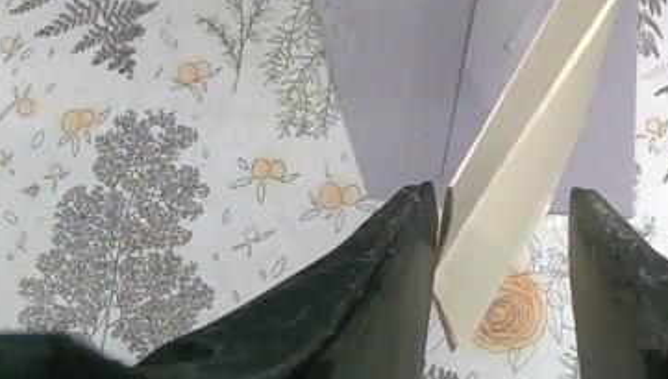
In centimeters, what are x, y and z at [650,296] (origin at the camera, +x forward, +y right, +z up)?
(8.8, 3.6, -1.3)

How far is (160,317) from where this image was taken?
1.332ft

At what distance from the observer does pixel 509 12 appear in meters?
0.387

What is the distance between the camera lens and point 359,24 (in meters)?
0.398

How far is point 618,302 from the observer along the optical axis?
0.090 m

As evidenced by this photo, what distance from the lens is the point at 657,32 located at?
374 millimetres

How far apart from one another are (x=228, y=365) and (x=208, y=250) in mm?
334

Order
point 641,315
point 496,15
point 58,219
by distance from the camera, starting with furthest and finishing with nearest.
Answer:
1. point 58,219
2. point 496,15
3. point 641,315

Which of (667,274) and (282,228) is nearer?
(667,274)

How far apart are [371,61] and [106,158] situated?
0.136 metres

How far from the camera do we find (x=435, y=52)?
1.286ft

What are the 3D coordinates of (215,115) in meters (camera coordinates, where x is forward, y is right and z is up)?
(0.409, -0.056, 0.037)

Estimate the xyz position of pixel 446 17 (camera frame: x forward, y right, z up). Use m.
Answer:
(0.392, 0.056, 0.086)

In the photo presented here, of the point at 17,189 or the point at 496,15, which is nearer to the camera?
the point at 496,15

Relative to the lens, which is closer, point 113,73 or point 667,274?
point 667,274

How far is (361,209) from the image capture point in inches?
15.48

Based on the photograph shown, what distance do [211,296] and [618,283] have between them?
12.73 inches

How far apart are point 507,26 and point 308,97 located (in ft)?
0.345

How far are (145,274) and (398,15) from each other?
0.568 ft

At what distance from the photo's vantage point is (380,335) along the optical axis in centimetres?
9.7

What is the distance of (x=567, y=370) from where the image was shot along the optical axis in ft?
1.215

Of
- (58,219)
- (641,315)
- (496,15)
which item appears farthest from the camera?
(58,219)

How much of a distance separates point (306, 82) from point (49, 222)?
0.453 feet
